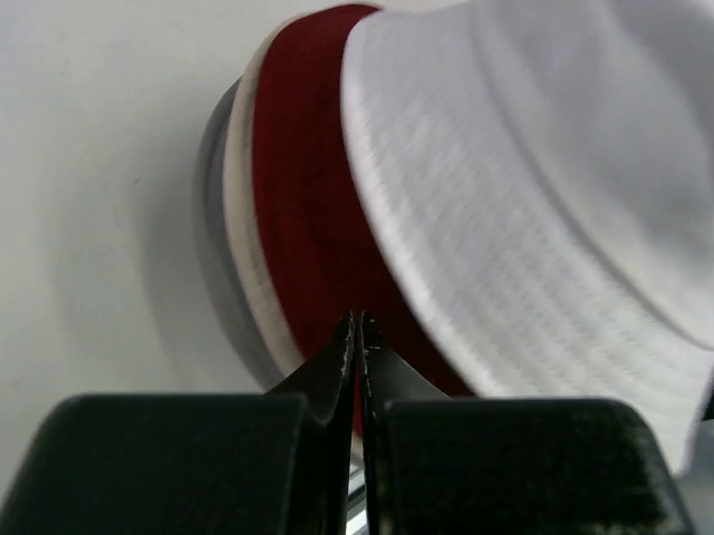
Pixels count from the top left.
The distance between the lens and the dark red hat at (307, 201) is 17 cm.
Of pixel (27, 315) and pixel (358, 279), nearest the camera position is pixel (358, 279).
Of pixel (58, 47) and the beige hat at (248, 246), the camera is farther from pixel (58, 47).
